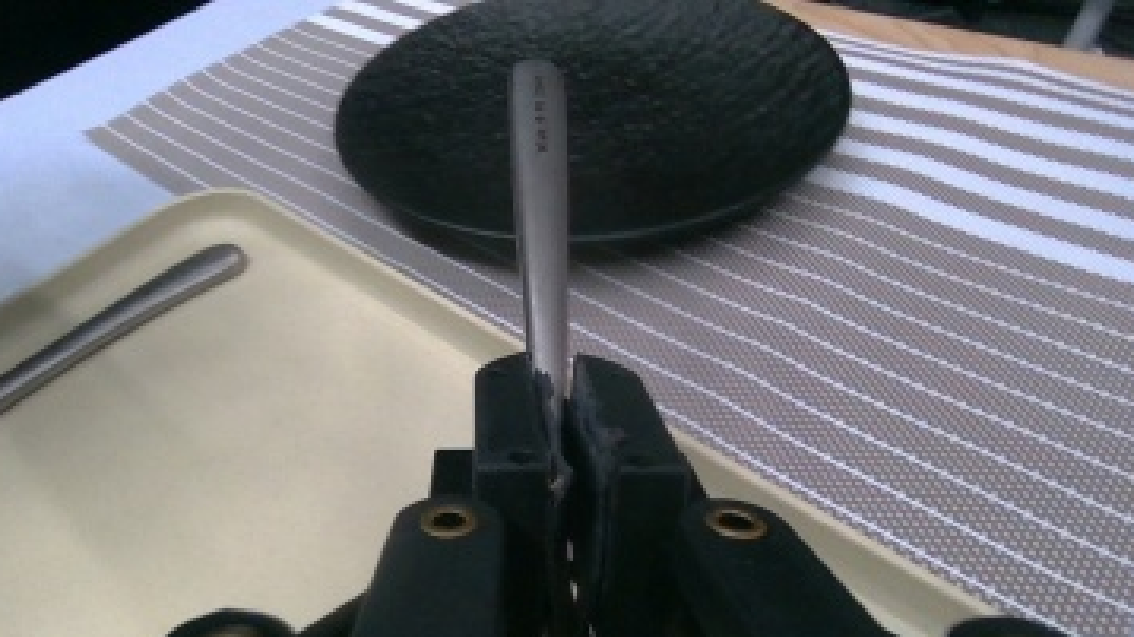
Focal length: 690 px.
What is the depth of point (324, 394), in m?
0.220
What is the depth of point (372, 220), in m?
0.280
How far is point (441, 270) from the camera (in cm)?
25.5
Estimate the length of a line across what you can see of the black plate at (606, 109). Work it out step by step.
Physical size ≈ 19.6 cm
Edge pixels: (334, 126), (840, 126)
Apparent size = 840 - 334 = 506 px
